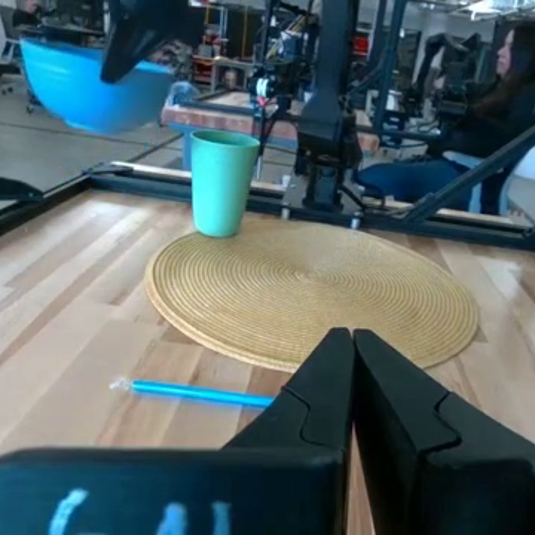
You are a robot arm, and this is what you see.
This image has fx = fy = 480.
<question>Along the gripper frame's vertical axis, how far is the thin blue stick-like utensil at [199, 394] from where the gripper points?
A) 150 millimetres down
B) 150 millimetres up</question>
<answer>A) 150 millimetres down</answer>
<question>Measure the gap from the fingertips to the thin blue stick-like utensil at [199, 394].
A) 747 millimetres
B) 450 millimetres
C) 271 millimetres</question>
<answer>C) 271 millimetres</answer>
